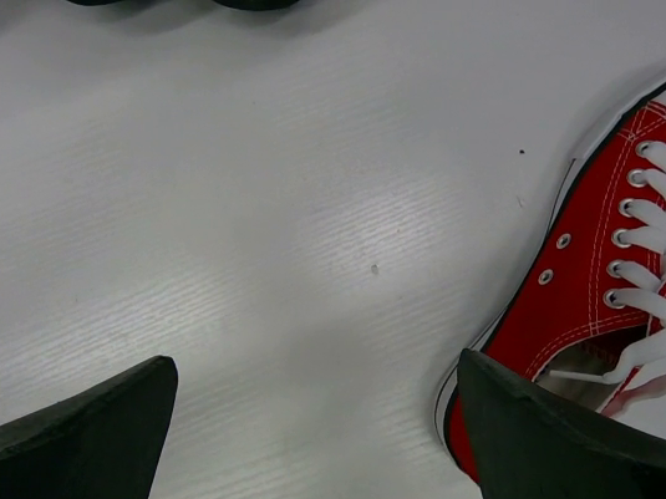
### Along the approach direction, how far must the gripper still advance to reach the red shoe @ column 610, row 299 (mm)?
57 millimetres or so.

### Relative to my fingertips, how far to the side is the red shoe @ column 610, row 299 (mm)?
About 128 millimetres right.

